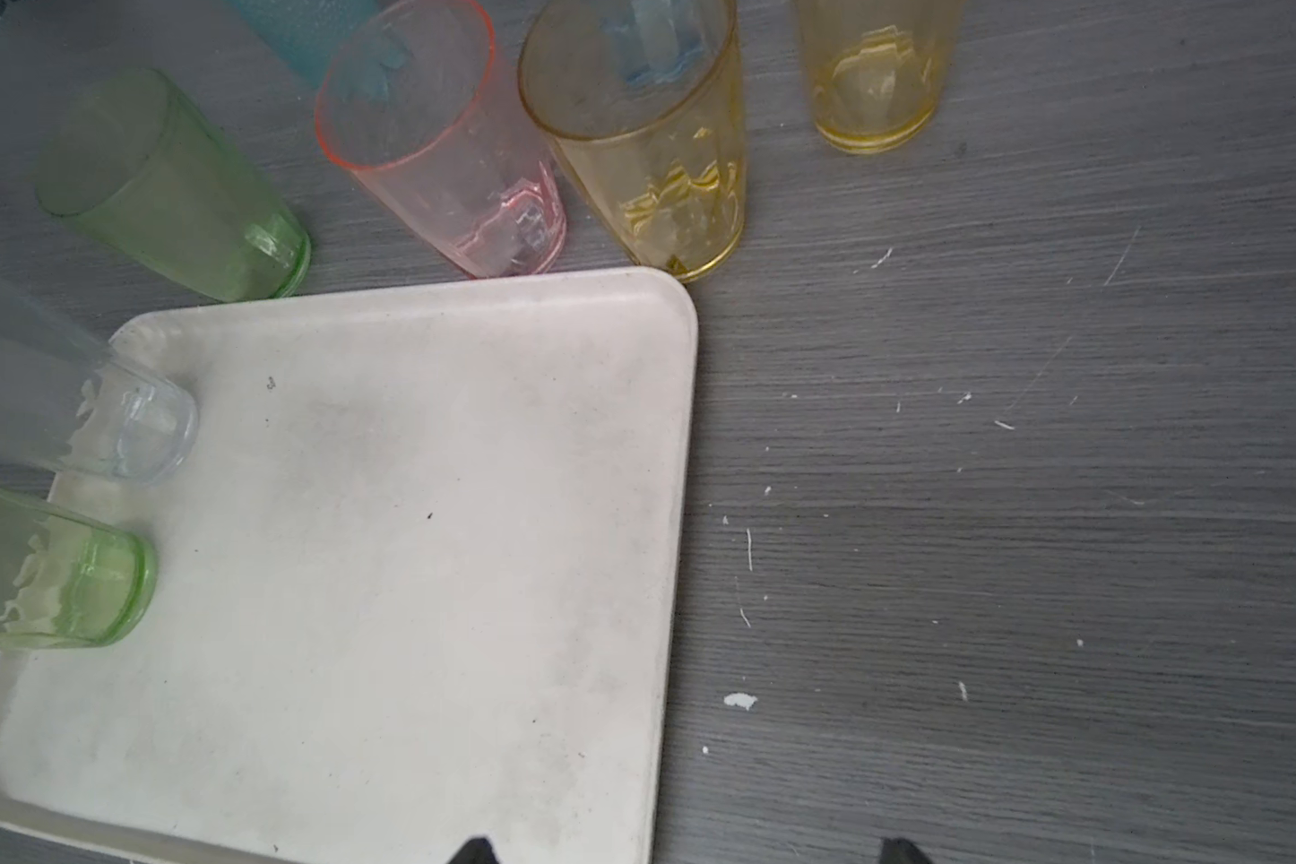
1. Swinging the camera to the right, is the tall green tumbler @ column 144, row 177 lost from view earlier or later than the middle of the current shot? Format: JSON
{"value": "earlier"}
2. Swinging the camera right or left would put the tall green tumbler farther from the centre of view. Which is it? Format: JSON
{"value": "right"}
